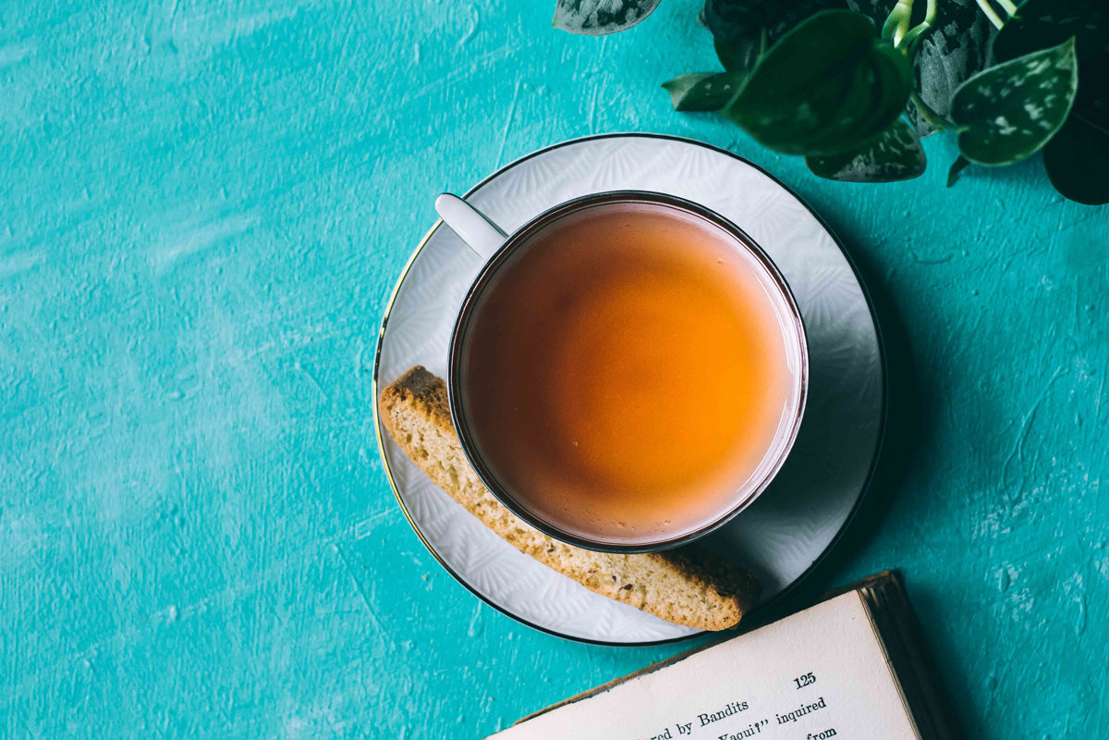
- The cup rim near (490, 273) to the almond biscotti slice near (595, 572), how far (mm)?
- 104 mm
- Distance of the almond biscotti slice near (595, 572) from camera < 200 mm? True or false?
- false
- How much distance lies between the white saucer near (826, 413) and the cup of tea near (626, 367), point to point (mm)?
- 66 mm
- Compute the depth of the cup rim near (490, 273) in camera coordinates. Give it in mm.
- 323 mm
- Let me know the depth of the cup of tea near (626, 367). Give it in mm.
- 344 mm
